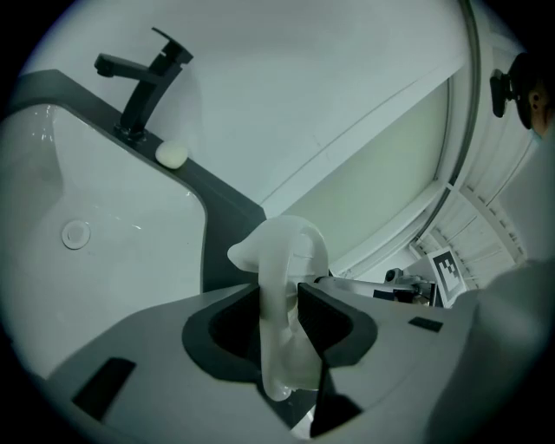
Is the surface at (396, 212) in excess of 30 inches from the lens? Yes
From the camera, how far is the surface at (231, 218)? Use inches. 10.2
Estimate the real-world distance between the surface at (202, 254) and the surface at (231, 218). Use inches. 4.5
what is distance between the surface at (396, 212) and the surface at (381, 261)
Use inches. 78.3
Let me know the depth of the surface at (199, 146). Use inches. 9.7
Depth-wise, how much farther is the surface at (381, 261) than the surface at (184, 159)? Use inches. 94.8
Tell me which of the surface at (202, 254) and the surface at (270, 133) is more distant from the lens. surface at (270, 133)
